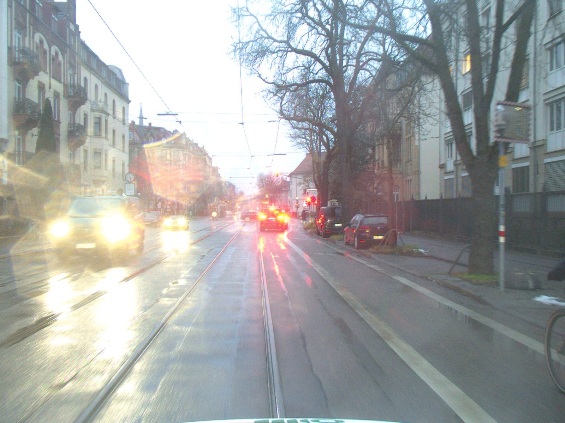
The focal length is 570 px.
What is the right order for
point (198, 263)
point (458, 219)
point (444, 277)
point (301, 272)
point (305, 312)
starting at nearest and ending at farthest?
point (305, 312)
point (444, 277)
point (301, 272)
point (198, 263)
point (458, 219)

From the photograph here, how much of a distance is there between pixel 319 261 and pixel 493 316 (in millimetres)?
9050

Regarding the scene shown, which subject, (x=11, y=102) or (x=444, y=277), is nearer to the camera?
(x=444, y=277)

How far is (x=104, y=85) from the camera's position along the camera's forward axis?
207 ft

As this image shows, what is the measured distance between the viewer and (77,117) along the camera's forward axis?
53.5 metres

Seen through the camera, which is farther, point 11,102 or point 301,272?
point 11,102

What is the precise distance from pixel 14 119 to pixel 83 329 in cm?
3675

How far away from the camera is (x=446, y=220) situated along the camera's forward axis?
28.0 metres

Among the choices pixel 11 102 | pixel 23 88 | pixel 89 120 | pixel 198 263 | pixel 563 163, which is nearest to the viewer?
pixel 198 263

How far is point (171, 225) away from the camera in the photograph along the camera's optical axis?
45031 mm

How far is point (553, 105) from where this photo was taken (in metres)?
30.0

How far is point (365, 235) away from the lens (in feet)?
79.0

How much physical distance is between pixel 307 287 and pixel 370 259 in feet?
25.1

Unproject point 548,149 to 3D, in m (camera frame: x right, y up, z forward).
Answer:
(13.83, 3.09, 29.95)

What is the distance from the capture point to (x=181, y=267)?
49.7ft

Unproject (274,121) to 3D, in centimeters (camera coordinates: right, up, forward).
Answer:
(-42, 429, 2828)

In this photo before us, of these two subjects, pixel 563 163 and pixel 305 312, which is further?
pixel 563 163

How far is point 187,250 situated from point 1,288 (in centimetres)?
1049

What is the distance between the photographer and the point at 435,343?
22.1 ft

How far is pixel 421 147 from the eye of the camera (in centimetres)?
5430

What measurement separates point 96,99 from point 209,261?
159 ft

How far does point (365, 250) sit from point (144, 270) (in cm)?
1007

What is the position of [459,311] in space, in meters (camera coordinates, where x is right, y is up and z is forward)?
(2.81, -1.52, 9.15)
